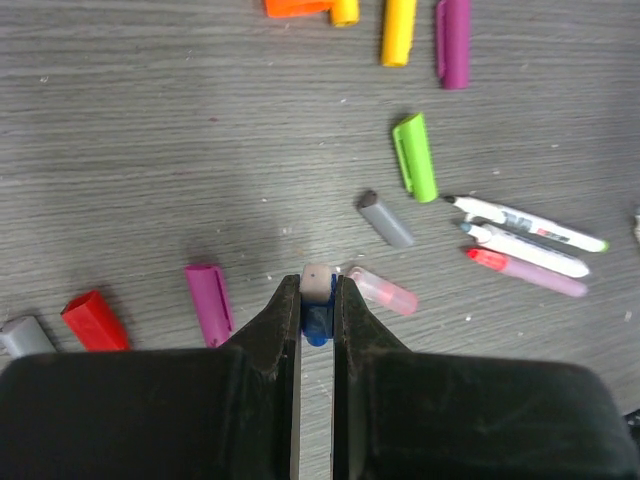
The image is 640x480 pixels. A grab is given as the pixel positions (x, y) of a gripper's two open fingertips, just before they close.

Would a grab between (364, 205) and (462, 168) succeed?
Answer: No

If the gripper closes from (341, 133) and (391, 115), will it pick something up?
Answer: No

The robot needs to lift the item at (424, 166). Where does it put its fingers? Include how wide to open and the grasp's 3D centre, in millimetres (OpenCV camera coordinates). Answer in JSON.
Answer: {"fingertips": [[394, 96], [429, 214]], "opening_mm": 61, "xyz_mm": [45, -40, 190]}

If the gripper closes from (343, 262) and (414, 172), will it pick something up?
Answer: No

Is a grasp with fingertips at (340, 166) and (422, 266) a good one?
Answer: Yes

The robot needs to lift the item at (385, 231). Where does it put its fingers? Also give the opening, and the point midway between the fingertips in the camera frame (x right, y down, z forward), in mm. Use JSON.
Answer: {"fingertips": [[342, 166], [420, 266]], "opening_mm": 71, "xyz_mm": [31, -11, 192]}

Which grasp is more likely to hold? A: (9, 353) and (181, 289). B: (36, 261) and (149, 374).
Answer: B

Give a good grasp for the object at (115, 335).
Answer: [[78, 353], [117, 272]]

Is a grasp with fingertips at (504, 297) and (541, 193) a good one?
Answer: Yes

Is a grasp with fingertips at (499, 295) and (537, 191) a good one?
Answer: Yes

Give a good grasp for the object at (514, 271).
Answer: [[503, 291], [539, 196]]

